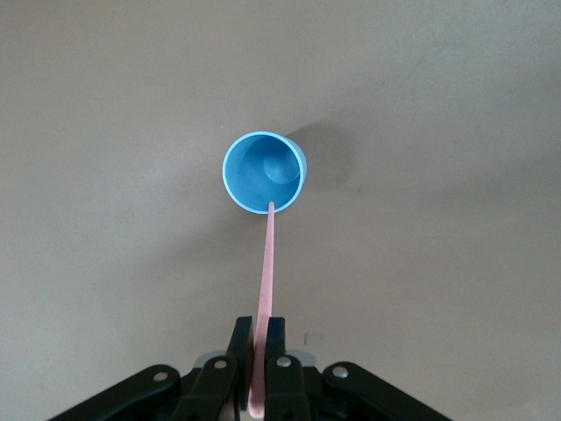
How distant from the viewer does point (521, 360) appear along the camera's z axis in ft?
1.348

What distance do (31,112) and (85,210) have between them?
0.493 feet

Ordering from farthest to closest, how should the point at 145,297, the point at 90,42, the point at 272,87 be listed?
1. the point at 145,297
2. the point at 90,42
3. the point at 272,87

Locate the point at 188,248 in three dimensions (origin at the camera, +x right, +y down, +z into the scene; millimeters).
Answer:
(-129, 50, 463)

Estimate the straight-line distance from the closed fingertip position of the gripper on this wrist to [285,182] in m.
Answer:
0.260

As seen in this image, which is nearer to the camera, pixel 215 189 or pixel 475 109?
pixel 475 109

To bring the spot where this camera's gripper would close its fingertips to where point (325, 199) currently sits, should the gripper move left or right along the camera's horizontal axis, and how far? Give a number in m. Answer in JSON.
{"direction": "right", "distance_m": 0.063}

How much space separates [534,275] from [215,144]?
1.336 feet

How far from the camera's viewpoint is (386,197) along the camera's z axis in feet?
1.309

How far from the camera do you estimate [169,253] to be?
470 millimetres

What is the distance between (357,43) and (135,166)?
315 mm

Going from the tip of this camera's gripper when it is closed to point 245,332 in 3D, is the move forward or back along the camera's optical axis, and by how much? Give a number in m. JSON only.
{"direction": "back", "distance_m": 0.021}

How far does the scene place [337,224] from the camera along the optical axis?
41.6cm

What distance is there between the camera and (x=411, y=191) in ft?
1.286

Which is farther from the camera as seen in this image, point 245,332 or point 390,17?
point 390,17

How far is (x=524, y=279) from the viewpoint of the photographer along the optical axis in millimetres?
389

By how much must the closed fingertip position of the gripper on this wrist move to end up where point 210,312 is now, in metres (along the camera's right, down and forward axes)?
(-0.091, 0.083, 0.315)

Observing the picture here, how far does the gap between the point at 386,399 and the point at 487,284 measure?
0.372m

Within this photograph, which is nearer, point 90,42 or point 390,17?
point 390,17

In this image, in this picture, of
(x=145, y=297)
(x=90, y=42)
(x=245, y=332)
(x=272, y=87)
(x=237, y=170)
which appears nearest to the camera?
(x=245, y=332)

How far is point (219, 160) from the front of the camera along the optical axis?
42.7 cm

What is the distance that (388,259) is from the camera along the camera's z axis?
414 millimetres

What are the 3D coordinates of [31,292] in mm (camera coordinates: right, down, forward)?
(-399, 128, 534)

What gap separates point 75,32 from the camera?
16.77 inches

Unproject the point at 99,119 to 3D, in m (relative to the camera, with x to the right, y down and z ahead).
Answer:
(-0.243, -0.122, 0.446)

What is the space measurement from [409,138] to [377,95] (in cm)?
6.0

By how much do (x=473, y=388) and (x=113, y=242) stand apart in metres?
0.524
